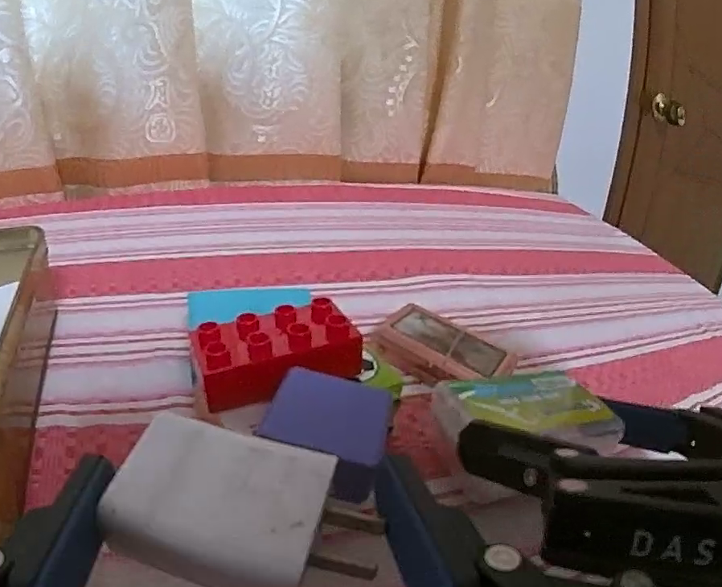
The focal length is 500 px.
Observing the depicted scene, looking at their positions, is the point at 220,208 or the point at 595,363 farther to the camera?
the point at 220,208

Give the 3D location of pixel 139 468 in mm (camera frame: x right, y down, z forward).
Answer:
(-49, 39, 97)

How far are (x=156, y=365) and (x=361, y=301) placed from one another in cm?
14.2

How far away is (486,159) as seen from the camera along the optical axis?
0.64m

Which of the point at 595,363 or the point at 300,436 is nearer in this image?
the point at 300,436

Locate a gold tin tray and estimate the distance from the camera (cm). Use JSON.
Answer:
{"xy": [2, 349], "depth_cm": 14.7}

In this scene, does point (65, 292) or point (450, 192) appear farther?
point (450, 192)

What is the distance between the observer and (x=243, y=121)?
19.19 inches

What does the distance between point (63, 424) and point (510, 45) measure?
2.032ft

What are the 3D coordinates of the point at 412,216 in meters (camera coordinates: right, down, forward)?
(0.054, -0.077, 0.493)

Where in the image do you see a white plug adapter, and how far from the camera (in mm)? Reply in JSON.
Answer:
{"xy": [219, 518], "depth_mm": 90}

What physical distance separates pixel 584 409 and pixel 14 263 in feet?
1.00

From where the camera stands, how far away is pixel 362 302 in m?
0.32

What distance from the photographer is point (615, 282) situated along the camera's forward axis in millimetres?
449

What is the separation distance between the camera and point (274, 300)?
0.817 feet

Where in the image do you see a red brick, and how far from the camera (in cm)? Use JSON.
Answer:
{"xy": [275, 353], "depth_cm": 18.3}

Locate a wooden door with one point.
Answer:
[693, 27]

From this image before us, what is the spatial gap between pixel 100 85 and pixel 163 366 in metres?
0.33

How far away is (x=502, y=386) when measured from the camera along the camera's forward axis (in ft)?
0.65

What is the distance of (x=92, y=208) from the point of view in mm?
413

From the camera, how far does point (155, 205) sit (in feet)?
1.42
